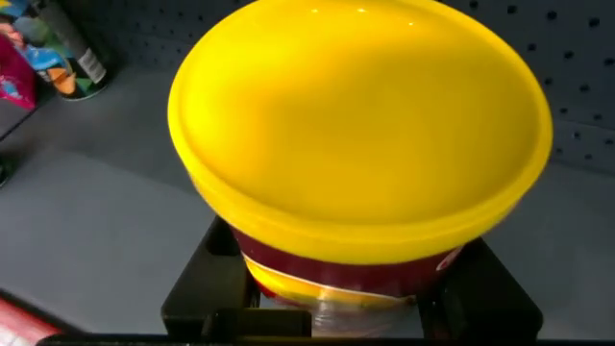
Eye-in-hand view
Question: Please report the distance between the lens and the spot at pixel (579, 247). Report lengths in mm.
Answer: It's 264 millimetres away.

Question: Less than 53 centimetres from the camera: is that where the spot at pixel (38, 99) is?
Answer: yep

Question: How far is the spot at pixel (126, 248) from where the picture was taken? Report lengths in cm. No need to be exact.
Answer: The spot at pixel (126, 248) sits about 28 centimetres away.

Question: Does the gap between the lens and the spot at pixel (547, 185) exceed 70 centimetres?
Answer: nope

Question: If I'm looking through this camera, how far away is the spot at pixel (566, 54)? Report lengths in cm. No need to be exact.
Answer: The depth is 24 centimetres.

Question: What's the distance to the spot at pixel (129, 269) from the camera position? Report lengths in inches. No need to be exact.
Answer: It's 10 inches away.

